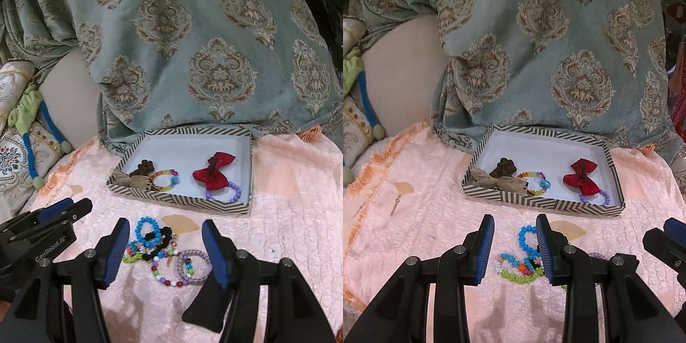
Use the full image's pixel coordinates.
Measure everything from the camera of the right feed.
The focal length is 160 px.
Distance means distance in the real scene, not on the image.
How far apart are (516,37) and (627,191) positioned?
0.508 metres

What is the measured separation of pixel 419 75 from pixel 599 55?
61.6cm

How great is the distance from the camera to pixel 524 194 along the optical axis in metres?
0.284

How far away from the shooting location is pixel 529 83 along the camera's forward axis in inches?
16.78

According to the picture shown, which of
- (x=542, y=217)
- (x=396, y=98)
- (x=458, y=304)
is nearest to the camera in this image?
(x=458, y=304)

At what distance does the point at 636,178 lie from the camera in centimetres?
36.8

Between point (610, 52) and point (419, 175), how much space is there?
0.657 metres

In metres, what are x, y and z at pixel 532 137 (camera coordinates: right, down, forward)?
(0.052, -0.098, 0.454)

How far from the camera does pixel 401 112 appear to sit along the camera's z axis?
21.05 inches

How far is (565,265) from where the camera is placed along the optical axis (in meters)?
0.067

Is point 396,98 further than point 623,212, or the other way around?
point 396,98

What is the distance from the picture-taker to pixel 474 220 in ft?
0.912

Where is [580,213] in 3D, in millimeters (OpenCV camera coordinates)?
(132, 83, 296)

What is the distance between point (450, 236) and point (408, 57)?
63.3 cm

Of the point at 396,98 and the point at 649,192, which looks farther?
the point at 396,98

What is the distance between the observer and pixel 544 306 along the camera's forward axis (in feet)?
0.556

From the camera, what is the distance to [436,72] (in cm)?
44.1
